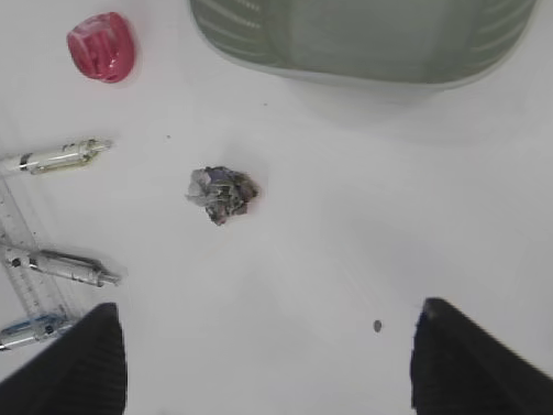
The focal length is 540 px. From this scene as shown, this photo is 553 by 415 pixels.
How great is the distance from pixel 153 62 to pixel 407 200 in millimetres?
182

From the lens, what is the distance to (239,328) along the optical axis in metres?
0.345

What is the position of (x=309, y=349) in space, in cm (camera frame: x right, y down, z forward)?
(2.0, 8.8, 33.6)

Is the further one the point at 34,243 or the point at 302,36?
the point at 34,243

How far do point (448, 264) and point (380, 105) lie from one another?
0.329ft

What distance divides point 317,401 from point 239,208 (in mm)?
129

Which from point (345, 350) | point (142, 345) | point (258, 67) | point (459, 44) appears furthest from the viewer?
point (142, 345)

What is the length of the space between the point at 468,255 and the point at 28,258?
28.2 centimetres

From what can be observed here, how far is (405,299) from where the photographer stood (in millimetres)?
321

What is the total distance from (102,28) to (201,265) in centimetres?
16.1

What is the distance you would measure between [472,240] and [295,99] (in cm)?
13.2

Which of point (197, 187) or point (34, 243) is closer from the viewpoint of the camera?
point (197, 187)

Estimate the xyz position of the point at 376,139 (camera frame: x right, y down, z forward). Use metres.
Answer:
(0.059, -0.040, 0.318)

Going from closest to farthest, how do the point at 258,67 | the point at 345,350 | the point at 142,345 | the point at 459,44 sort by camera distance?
the point at 258,67
the point at 459,44
the point at 345,350
the point at 142,345

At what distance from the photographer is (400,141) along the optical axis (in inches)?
12.41

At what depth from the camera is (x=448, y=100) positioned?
1.010 ft

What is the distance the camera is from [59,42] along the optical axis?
0.360 meters

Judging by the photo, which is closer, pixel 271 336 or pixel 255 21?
pixel 255 21

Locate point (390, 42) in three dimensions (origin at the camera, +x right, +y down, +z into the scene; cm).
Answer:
(6.6, -9.5, 31.1)

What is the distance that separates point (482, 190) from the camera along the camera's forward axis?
30.7 centimetres

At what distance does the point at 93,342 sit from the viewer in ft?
0.324

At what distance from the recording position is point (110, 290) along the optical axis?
1.192 ft

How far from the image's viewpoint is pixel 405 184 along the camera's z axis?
316 millimetres
